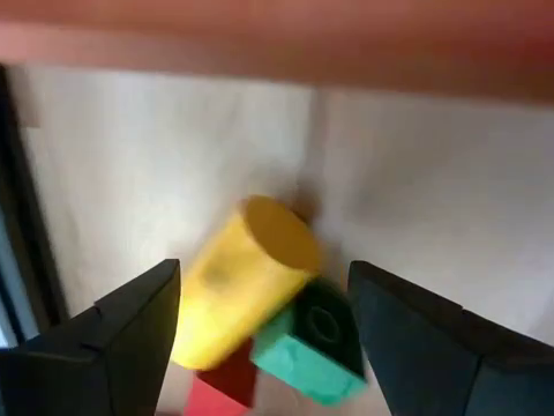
(1) Would a person facing the camera see the green brick seen at (315, 340) to the left of the red brick seen at (219, 387)?
Solution: Yes.
(2) In the camera's image, would moving the red brick seen at (219, 387) straight to the right head it toward the green brick seen at (315, 340)?
Solution: Yes.
(3) Which is nearer to bumping into the top border of the picture: the yellow cylinder seen at (247, 272) or the green brick seen at (315, 340)?
Solution: The yellow cylinder.
(4) Cropping in from just one edge, from which edge, top or bottom, would the yellow cylinder seen at (247, 272) survive longer than the red brick seen at (219, 387)?
Solution: Bottom.
